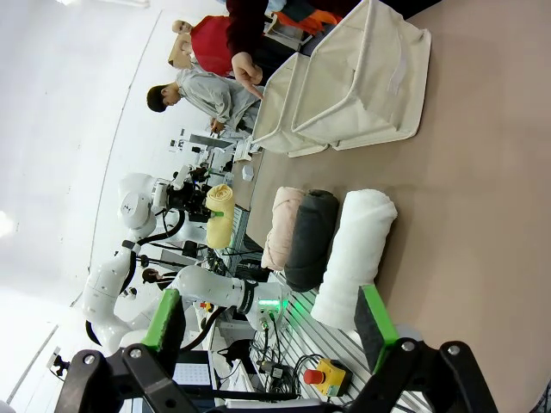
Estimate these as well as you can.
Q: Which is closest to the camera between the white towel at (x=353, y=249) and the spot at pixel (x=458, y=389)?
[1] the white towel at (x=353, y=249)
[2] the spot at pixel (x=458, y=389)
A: [2]
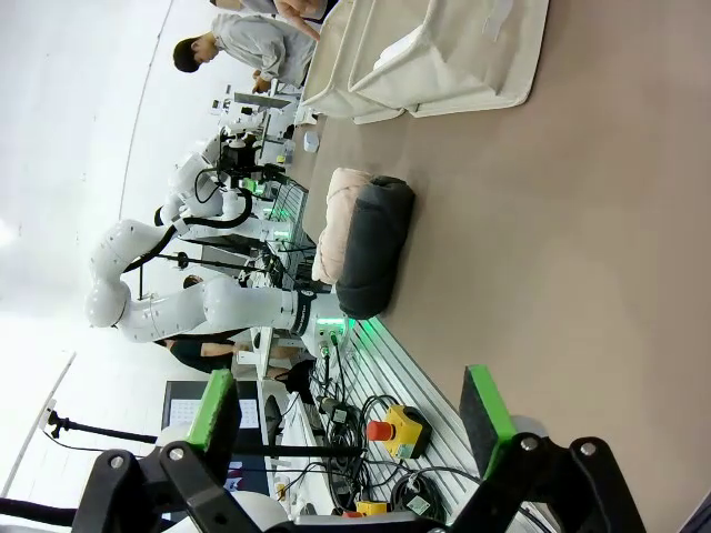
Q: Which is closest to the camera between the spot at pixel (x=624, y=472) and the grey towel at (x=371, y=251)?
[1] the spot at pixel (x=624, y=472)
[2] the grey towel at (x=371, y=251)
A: [1]
